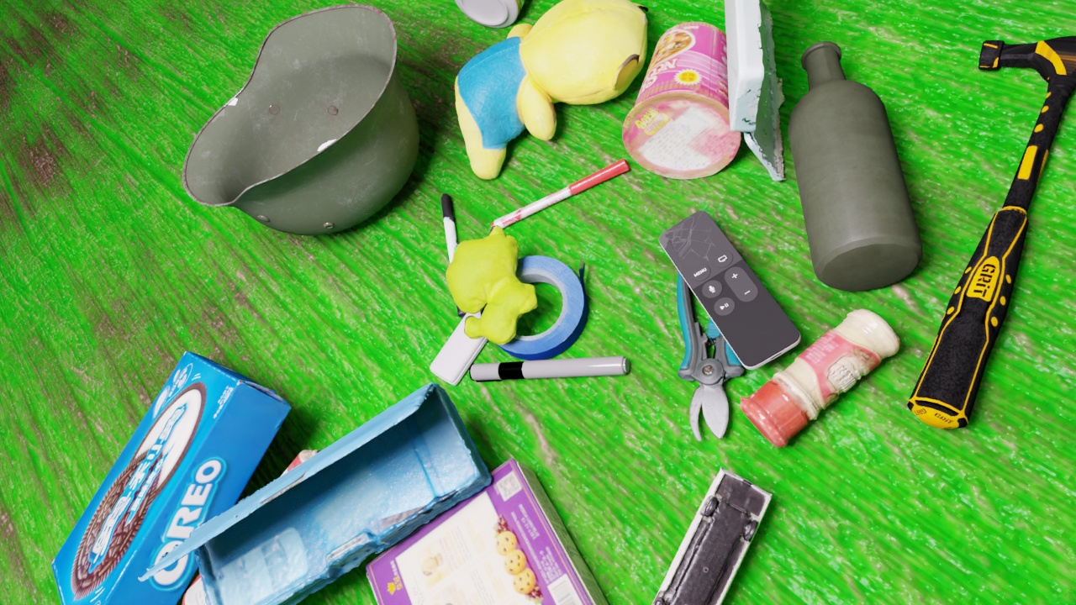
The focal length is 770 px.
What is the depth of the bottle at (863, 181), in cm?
57.9
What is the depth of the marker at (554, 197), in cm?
72.2
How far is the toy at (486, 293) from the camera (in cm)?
65.3
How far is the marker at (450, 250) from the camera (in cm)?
74.8
